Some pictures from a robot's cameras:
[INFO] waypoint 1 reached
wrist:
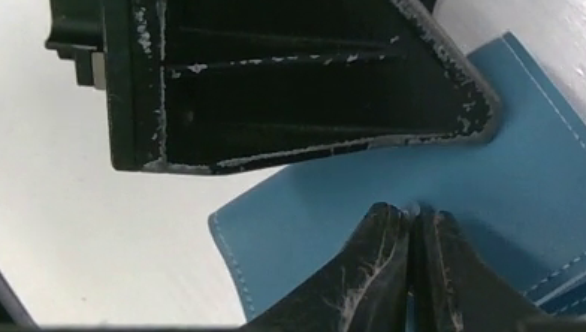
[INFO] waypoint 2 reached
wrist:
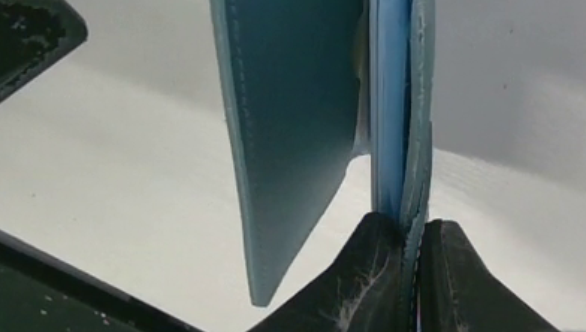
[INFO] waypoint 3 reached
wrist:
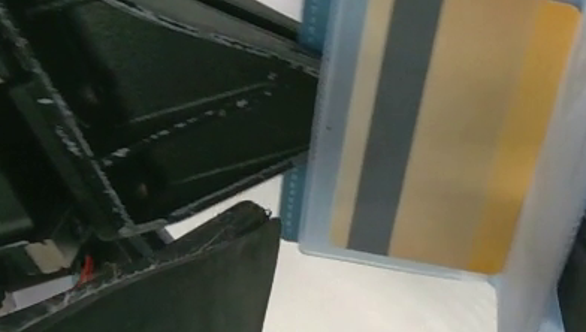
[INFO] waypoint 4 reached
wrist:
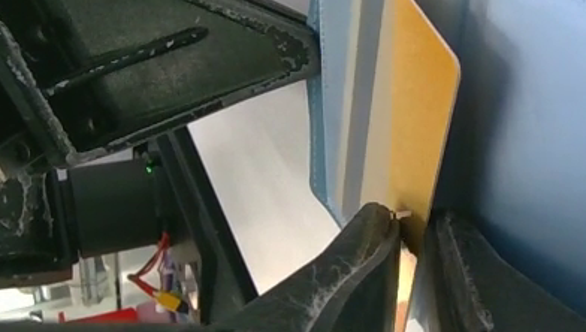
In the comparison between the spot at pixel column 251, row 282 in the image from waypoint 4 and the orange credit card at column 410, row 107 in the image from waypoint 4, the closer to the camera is the orange credit card at column 410, row 107 in the image from waypoint 4.
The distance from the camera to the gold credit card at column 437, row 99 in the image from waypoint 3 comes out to 14.5 cm.
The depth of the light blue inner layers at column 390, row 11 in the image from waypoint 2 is 12.7 cm.
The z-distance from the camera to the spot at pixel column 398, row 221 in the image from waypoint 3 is 16.0 cm.
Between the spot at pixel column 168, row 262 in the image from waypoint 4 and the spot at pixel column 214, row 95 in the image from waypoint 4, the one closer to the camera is the spot at pixel column 214, row 95 in the image from waypoint 4.
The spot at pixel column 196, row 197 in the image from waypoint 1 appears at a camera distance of 29.5 cm.
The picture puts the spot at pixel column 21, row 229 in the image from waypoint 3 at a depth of 17.2 cm.
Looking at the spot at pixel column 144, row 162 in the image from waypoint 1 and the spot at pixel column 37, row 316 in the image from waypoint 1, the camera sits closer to the spot at pixel column 144, row 162 in the image from waypoint 1.
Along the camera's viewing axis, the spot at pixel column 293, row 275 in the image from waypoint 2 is 29.2 cm out.
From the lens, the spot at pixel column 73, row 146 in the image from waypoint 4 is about 21.0 cm away.
